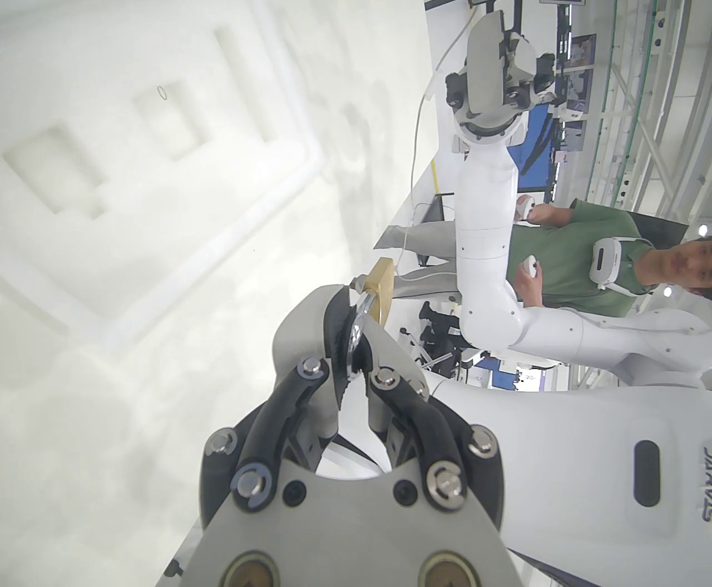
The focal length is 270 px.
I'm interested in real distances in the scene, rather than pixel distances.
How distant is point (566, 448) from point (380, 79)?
2.130 feet

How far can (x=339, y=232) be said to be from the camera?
0.458m

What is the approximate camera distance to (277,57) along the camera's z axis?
0.834ft

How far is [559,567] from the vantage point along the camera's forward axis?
0.828 feet

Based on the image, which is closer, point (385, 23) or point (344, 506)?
point (344, 506)

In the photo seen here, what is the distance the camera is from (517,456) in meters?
0.320

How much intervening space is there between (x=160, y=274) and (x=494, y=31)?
0.959ft

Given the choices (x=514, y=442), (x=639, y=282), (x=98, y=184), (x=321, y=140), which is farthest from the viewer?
(x=639, y=282)

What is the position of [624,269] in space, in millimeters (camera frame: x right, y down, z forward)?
(833, -90, 747)

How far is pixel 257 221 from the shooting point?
27.5 centimetres

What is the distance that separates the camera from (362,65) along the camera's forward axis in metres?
0.433

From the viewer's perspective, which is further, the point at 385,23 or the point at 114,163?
the point at 385,23

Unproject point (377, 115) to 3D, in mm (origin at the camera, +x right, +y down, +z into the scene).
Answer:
(57, -351, 499)

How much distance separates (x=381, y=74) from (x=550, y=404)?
619 mm

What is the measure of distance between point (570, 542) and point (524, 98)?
1.392 feet

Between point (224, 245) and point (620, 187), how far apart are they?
603.2cm

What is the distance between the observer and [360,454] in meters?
0.446

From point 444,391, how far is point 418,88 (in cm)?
69.3

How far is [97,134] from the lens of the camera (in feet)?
0.532

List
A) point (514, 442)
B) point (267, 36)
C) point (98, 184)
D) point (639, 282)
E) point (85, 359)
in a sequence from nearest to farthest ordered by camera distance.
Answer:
point (98, 184)
point (85, 359)
point (267, 36)
point (514, 442)
point (639, 282)

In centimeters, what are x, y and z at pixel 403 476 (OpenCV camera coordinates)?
(1.3, 4.1, 6.0)

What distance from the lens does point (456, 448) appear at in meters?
0.065
